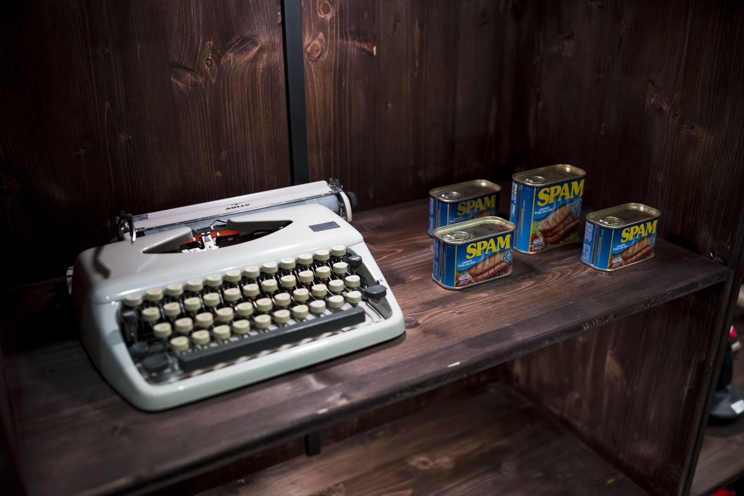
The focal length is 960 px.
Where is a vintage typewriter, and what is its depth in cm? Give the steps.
Position in the image: (230, 295)
Edge pixels: (83, 324), (375, 264)
Apparent span = √((375 − 83)² + (324 − 264)²) = 298 px
Actual span ≈ 29.0 cm
Distance = focal length × actual span / apparent span = 960 × 29.0 / 298 = 93.4 cm
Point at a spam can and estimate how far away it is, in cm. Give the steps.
Position in the image: (546, 207)
Edge pixels: (529, 254), (562, 164)
Apparent span = √((562 − 529)² + (254 − 164)²) = 96 px
Actual span ≈ 11.1 cm
Distance = focal length × actual span / apparent span = 960 × 11.1 / 96 = 111.0 cm
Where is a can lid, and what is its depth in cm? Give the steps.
Position in the image: (473, 229)
Edge pixels: (434, 236), (513, 224)
Apparent span = √((513 − 434)² + (236 − 224)²) = 80 px
Actual span ≈ 8.9 cm
Distance = focal length × actual span / apparent span = 960 × 8.9 / 80 = 106.8 cm
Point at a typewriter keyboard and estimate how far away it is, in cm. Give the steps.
Position in the image: (248, 313)
Edge pixels: (125, 340), (384, 286)
Apparent span = √((384 − 125)² + (340 − 286)²) = 265 px
Actual span ≈ 25.4 cm
Distance = focal length × actual span / apparent span = 960 × 25.4 / 265 = 92.0 cm
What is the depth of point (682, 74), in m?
1.074
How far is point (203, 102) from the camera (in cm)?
108.3
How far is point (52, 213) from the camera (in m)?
1.045
